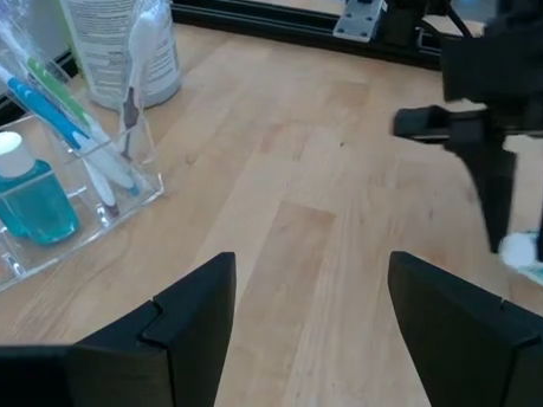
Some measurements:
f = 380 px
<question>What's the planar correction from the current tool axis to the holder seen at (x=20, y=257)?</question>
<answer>199 millimetres left / 81 millimetres down</answer>
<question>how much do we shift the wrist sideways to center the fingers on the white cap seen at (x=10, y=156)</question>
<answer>172 millimetres left</answer>
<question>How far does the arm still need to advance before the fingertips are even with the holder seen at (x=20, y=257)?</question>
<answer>about 152 millimetres</answer>
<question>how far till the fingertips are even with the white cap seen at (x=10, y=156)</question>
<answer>about 129 millimetres</answer>
